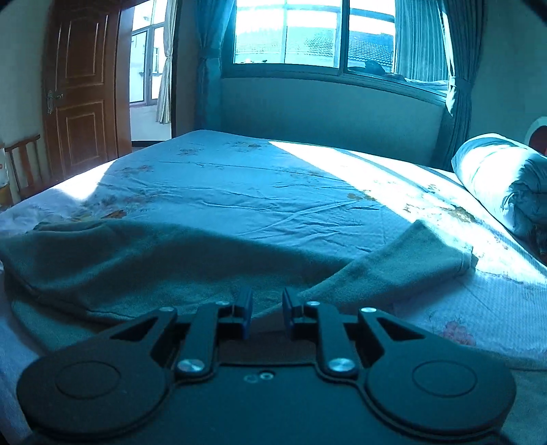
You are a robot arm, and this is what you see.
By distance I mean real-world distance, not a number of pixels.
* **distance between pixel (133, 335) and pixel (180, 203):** 46.2 cm
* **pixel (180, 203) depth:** 50.2 cm
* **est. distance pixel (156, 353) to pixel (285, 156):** 88.6 cm
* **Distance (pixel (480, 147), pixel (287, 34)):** 151.9 cm
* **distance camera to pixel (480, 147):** 67.5 cm
